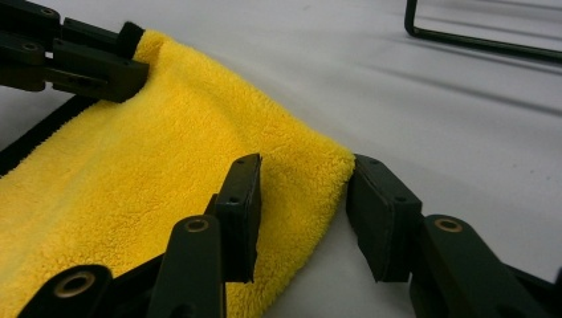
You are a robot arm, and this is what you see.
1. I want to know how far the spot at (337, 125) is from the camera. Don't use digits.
One hundred twenty-nine millimetres
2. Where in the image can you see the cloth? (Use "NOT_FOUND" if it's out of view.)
(166, 164)
